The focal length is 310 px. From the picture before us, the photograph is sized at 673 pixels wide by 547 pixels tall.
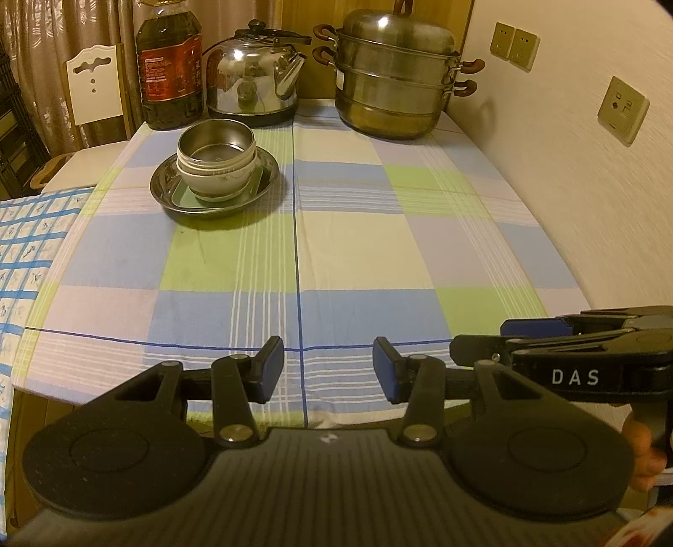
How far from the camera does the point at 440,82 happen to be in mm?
550

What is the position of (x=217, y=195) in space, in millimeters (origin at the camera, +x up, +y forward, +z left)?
(106, 434, 165)

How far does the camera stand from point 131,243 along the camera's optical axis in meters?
0.394

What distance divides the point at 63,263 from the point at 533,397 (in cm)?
54.4

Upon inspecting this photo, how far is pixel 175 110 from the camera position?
598 millimetres

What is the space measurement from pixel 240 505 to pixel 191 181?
442 mm

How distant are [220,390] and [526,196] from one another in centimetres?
68.2

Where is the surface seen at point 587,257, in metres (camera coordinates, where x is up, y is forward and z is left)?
(0.015, 0.405, -0.446)

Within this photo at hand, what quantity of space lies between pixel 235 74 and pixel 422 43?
396 mm

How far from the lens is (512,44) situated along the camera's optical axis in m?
0.485

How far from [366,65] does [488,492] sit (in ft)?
2.222

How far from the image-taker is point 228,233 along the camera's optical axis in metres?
0.427

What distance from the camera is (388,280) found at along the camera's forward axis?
1.297ft

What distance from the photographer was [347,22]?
517 mm

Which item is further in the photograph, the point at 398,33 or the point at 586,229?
the point at 398,33

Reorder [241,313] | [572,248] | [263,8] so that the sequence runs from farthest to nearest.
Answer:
[263,8] > [572,248] > [241,313]

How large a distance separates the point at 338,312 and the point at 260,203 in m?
0.230

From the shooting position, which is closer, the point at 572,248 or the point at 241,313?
the point at 241,313

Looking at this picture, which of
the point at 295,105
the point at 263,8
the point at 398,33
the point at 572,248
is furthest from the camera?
the point at 263,8

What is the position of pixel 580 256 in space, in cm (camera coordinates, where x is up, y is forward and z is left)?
(1.7, 42.1, -44.3)

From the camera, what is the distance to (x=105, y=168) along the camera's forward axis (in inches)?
42.48

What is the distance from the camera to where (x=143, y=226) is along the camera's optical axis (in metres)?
0.418
